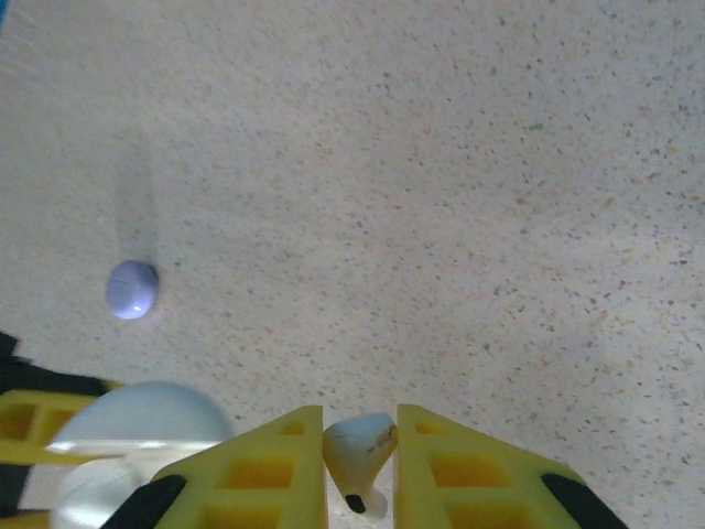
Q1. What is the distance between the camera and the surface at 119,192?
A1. Around 40.8 cm.

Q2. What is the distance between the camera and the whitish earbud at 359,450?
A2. Around 8.8 cm.

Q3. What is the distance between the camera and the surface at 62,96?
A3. Around 48.1 cm.

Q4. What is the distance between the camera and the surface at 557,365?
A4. Around 22.3 cm.

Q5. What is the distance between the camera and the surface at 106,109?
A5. Around 43.8 cm.

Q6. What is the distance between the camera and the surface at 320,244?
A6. Around 29.8 cm.

